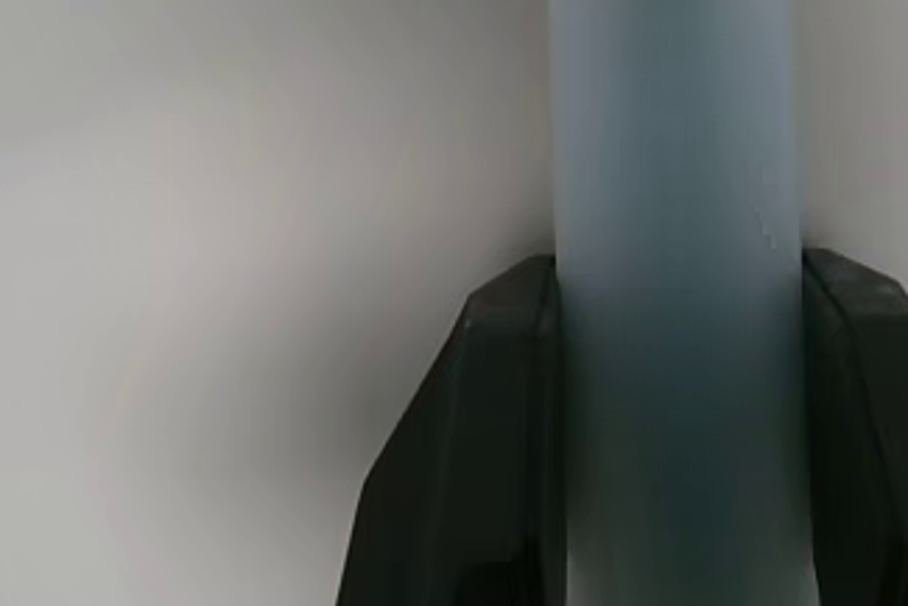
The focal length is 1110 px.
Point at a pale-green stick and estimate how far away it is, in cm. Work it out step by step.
Location: (674, 277)
Edge pixels: (562, 295), (800, 287)
Size in pixels = sqrt((800 - 562)^2 + (295 - 287)^2) = 238 px
True size: about 2.4 cm
Depth = focal length * true size / size in pixels = 1110 * 2.4 / 238 = 11.2 cm
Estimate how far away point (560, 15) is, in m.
0.112
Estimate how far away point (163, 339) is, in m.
0.121
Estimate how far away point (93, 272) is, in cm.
12.2
